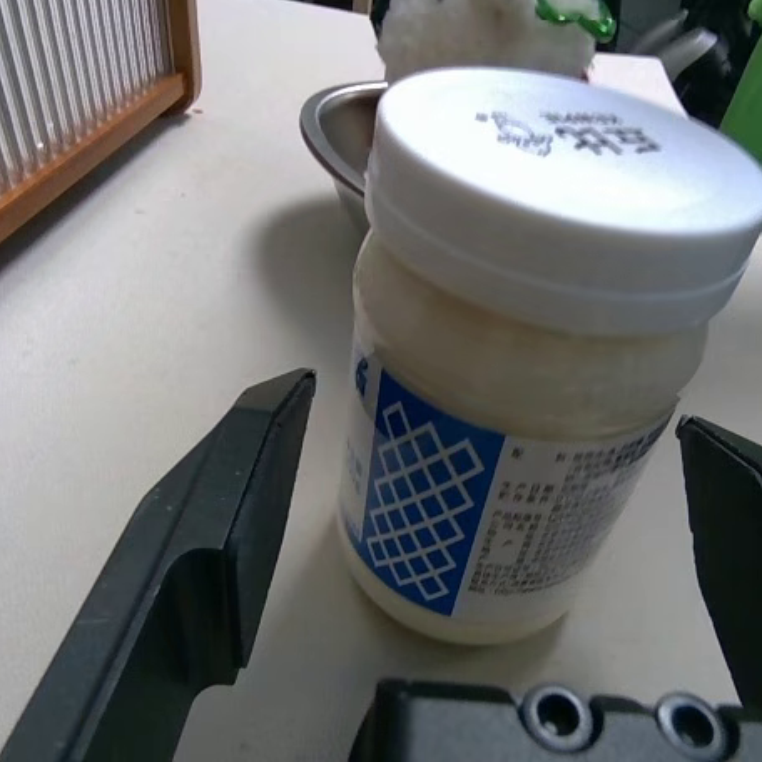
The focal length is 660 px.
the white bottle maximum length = 11 centimeters
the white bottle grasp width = 6 centimeters
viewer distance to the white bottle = 8 centimeters
